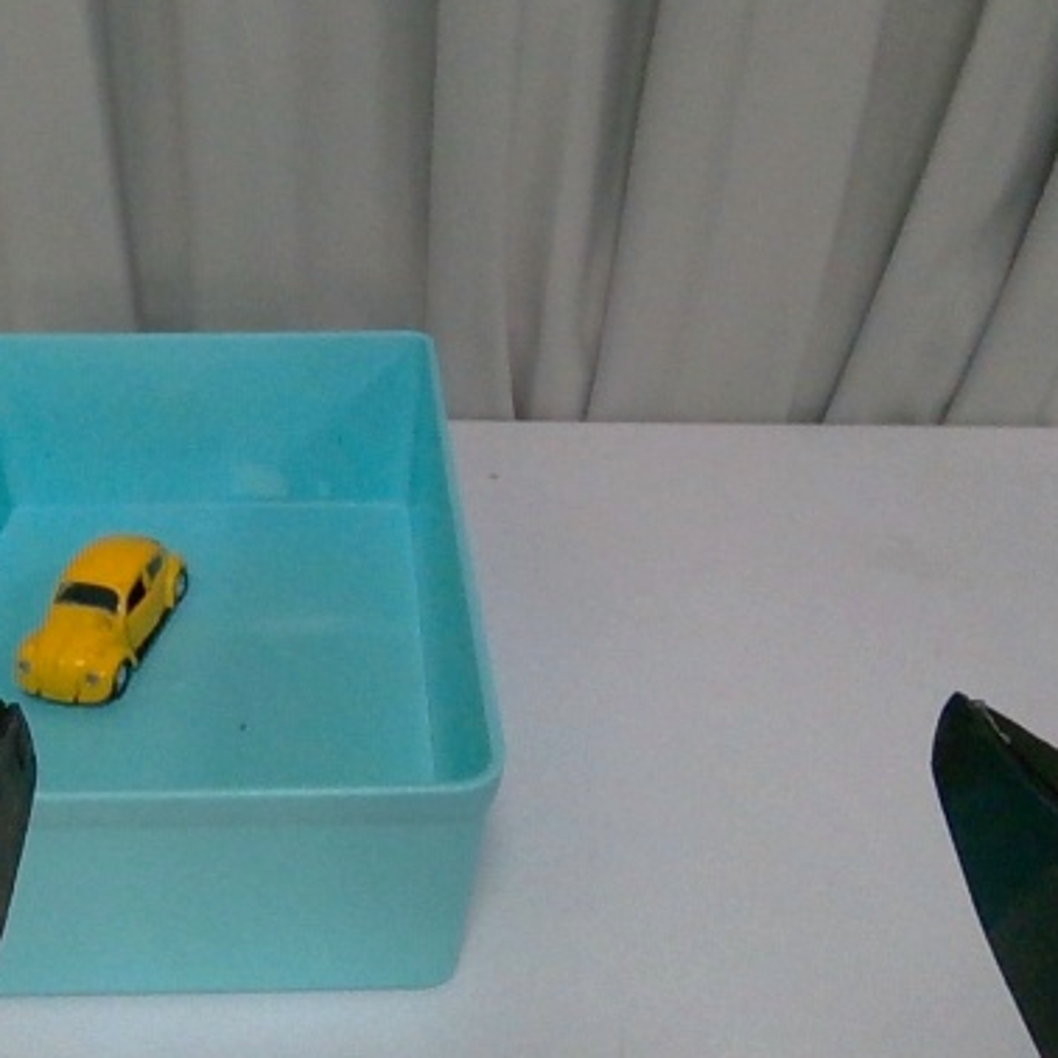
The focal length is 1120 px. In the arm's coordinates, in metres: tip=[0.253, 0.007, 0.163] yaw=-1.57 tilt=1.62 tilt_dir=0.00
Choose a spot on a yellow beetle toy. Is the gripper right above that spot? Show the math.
Yellow beetle toy: pixel (104, 617)
Going straight down, the gripper lands: below the picture
Error right in the picture ≈ -0.110 m
Error up in the picture ≈ 0.301 m
Picture right, in the arm's axes = (cos(yaw), sin(yaw)) = (cos(-1.57), sin(-1.57)) = (0.001, -1.000)
Picture up, in the arm's axes = (-sin(yaw), cos(yaw)) = (1.000, 0.001)
Move = error right × picture right + error up × picture up = -0.110 × (0.001, -1.000) + 0.301 × (1.000, 0.001) = (0.301, 0.110) m
Target = tip + move = (0.253, 0.007) + (0.301, 0.110) = (0.554, 0.117) m
Distance to move = √(0.301² + 0.110²) = 0.320 m
Lined up (within 0.02 m)? 0.320 ≥ 0.02, so no
